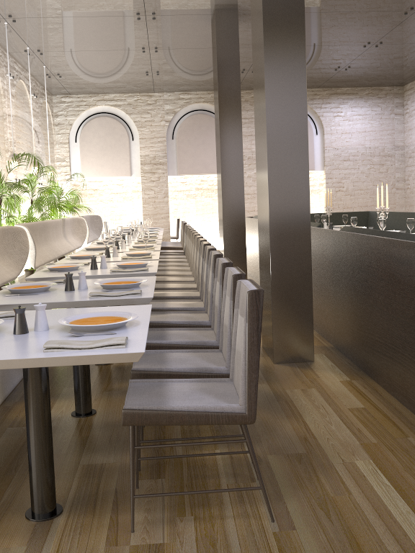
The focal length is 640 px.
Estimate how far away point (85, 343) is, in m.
2.198
